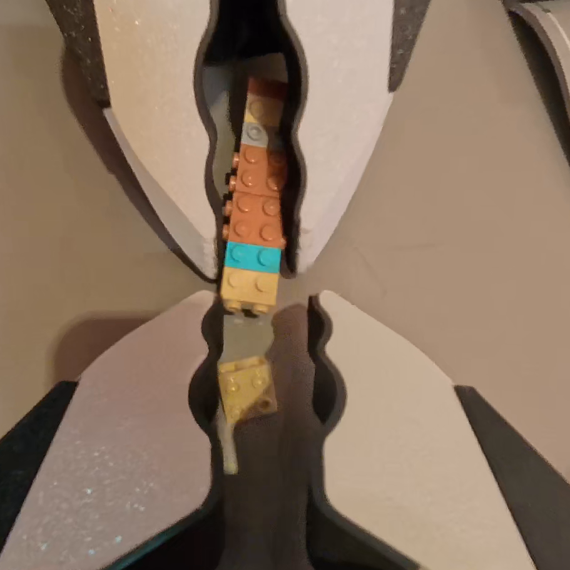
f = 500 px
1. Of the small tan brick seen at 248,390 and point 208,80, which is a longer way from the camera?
My answer is point 208,80.
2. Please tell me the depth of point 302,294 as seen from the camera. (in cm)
That's 16.7 centimetres.
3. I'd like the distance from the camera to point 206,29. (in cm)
Depth: 12.3 centimetres.
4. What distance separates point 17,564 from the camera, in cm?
I'd say 5.9 centimetres.
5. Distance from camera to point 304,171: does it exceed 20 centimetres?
no
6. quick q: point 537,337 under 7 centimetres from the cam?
no
